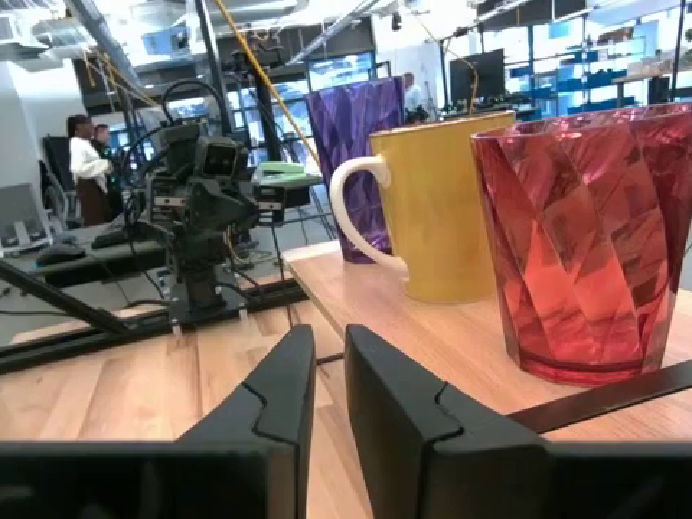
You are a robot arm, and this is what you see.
how far in front of the tool tip is the red cup located at <590, 247>, along the approach
Options: 8 centimetres | 5 centimetres
8 centimetres

The red cup located at <590, 247>, left of the hand or right of it?
Options: right | left
right

